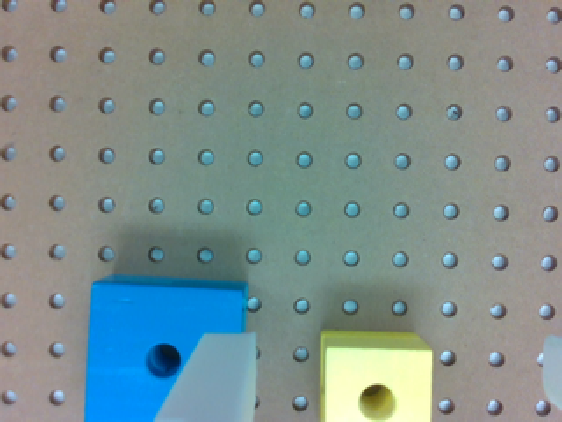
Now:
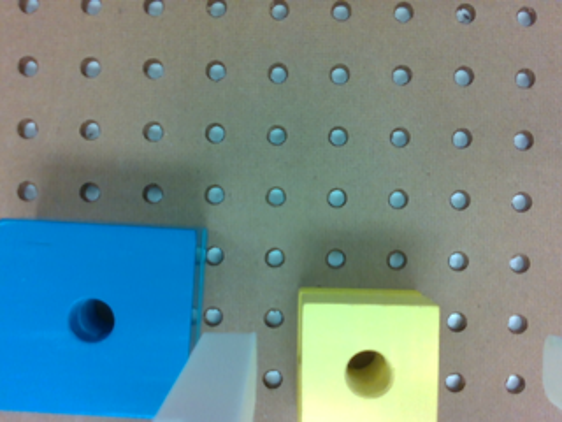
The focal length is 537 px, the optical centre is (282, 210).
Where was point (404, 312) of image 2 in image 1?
[405, 354]
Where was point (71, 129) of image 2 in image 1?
[141, 204]
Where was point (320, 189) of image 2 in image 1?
[338, 251]
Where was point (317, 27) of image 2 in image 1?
[335, 123]
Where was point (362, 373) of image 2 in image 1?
[372, 400]
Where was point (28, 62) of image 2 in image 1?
[106, 151]
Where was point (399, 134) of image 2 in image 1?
[401, 207]
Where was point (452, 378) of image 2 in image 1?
[444, 403]
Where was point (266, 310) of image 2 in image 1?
[294, 348]
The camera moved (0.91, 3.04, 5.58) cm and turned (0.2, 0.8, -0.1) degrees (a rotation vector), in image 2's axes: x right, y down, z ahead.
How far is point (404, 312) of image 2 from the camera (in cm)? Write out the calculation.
In image 1: (405, 354)
Lens distortion: small
With the camera's turn undone = (405, 354) rotated by (-0.2, -0.8, 0.1) degrees = (397, 356)
Shift in y = 356 − 312 = 44 px
Pixels from centre = 356 − 210 = 146 px
Depth = (focal length × move down − pixels from centre × move ahead) / shift = (537 × 3.04 − 146 × 5.58) / 44 = (1632.48 − 814.68) / 44 = 817.8 / 44 = 18.6 cm
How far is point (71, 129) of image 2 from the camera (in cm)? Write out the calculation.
In image 1: (141, 204)
Lens distortion: small
With the camera's turn undone = (141, 204) rotated by (-0.2, -0.8, 0.1) degrees = (133, 206)
Shift in y = 206 − 129 = 77 px
Pixels from centre = 206 − 210 = -4 px
Depth = (focal length × move down − pixels from centre × move ahead) / shift = (537 × 3.04 − (-4) × 5.58) / 77 = (1632.48 − (-22.32)) / 77 = 1654.8 / 77 = 21.5 cm
